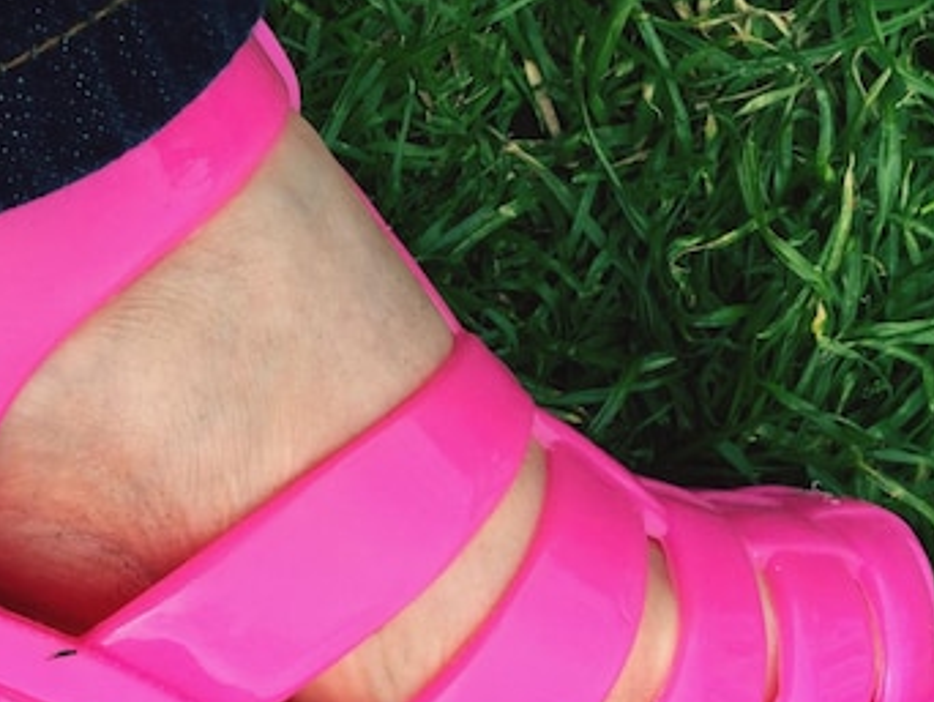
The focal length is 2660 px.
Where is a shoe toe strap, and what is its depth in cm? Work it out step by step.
Location: (331, 544)
Edge pixels: (167, 681), (522, 397)
Size in the image = √((522 − 167)² + (681 − 397)²) = 455 px
Physical size ≈ 6.8 cm
Distance from the camera = focal length × physical size / size in the image = 2660 × 6.8 / 455 = 39.8 cm
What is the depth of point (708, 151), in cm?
48.0
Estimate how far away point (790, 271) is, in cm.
47.7
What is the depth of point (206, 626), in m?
0.40
